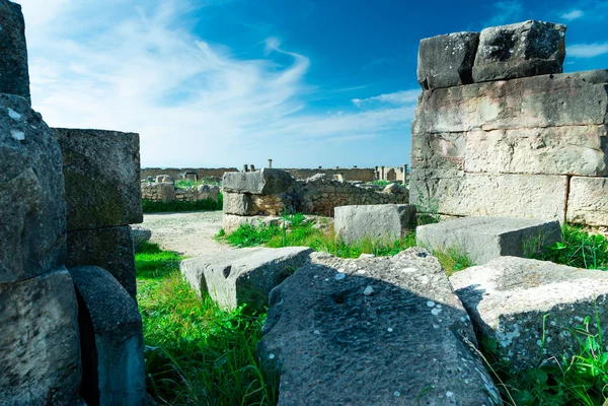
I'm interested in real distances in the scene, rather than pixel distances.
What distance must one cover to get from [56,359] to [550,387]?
1922mm

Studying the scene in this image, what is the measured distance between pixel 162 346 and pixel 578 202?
174 inches

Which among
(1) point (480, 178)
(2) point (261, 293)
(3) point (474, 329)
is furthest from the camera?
(1) point (480, 178)

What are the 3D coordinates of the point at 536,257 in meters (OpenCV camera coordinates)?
(2.12, 0.49, 3.67)

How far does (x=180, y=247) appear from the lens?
25.8 feet

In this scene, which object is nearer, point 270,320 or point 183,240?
point 270,320

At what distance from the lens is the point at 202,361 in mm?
2234

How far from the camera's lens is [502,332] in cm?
188

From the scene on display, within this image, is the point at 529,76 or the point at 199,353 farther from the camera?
the point at 529,76

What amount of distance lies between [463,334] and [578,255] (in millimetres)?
2735

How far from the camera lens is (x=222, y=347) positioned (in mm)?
2311

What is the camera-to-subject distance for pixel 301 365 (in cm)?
169

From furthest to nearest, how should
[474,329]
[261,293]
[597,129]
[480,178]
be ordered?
[480,178], [597,129], [261,293], [474,329]

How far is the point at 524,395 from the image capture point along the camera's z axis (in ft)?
5.28

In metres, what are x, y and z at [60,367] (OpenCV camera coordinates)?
(-0.87, 0.59, 1.44)

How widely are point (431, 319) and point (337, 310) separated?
0.46m

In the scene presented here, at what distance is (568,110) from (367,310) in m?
3.81

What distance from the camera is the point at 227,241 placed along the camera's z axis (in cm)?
804

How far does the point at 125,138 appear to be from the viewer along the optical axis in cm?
232

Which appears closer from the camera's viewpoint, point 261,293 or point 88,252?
point 88,252

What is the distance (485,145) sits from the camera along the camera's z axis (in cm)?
505

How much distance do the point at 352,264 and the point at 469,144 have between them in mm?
3394

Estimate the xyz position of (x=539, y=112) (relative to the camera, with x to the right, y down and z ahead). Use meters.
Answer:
(2.68, -1.03, 4.59)
